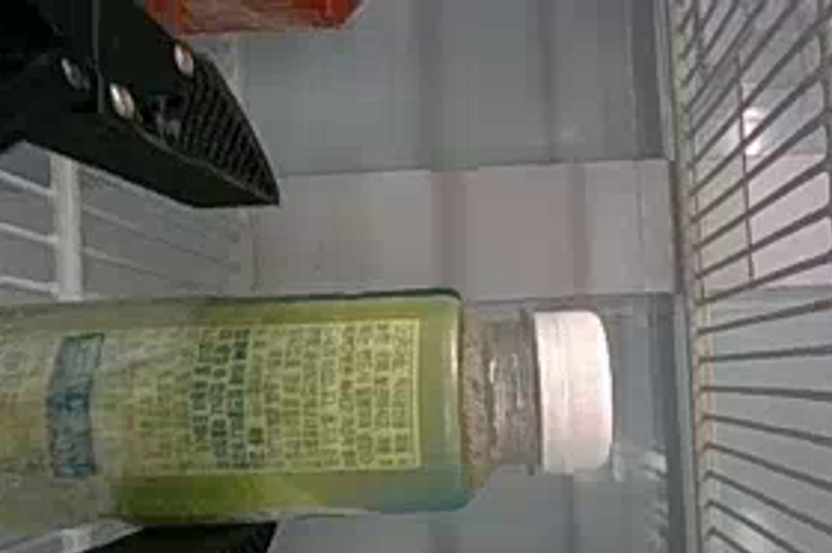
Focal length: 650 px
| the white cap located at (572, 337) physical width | 1.6 centimetres |
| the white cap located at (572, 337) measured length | 3.7 centimetres |
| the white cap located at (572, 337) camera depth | 15.0 centimetres |
